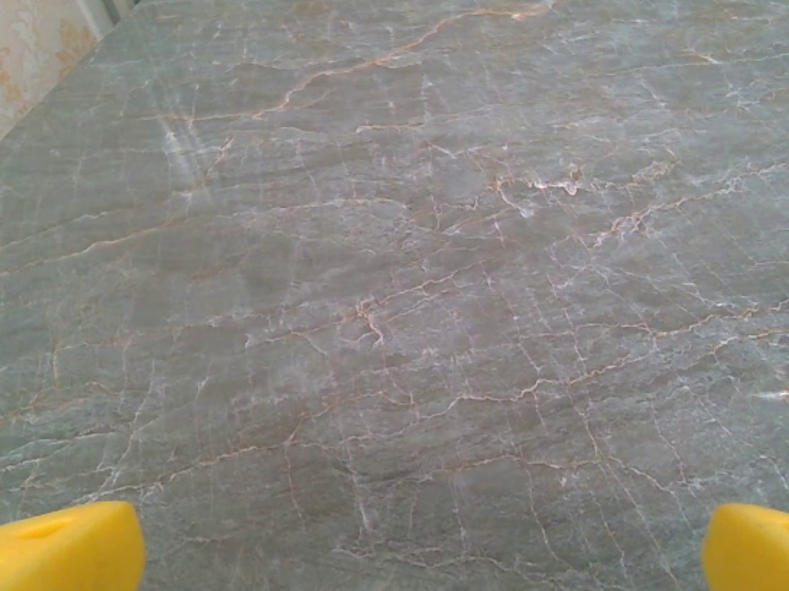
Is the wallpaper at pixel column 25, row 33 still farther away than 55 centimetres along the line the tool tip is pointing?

nope

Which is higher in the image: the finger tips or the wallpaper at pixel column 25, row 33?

the wallpaper at pixel column 25, row 33

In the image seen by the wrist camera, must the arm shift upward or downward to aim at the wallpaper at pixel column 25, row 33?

up

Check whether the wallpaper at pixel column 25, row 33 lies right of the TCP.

nope

